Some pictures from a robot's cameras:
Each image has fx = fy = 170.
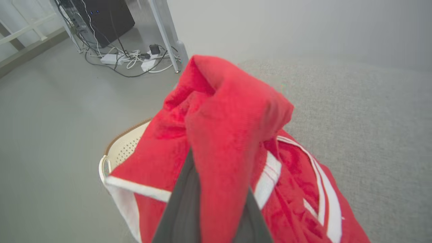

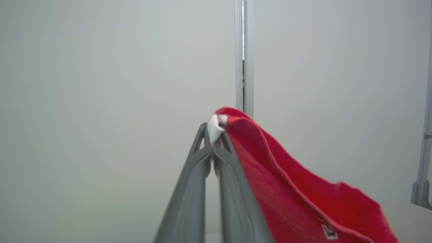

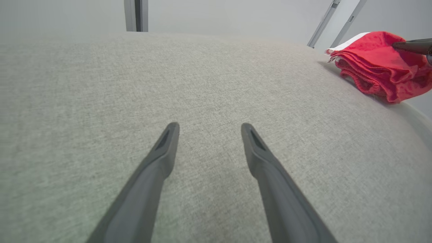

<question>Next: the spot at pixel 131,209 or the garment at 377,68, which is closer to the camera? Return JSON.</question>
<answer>{"result": "spot at pixel 131,209"}</answer>
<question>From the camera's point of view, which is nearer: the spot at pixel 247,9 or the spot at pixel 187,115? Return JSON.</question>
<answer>{"result": "spot at pixel 187,115"}</answer>
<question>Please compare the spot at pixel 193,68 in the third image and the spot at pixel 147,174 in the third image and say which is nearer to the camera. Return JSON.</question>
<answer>{"result": "spot at pixel 147,174 in the third image"}</answer>
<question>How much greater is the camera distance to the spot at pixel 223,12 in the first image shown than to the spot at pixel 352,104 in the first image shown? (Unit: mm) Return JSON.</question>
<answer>{"result_mm": 375}</answer>
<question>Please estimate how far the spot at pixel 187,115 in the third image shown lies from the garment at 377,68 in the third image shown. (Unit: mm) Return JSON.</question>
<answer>{"result_mm": 337}</answer>
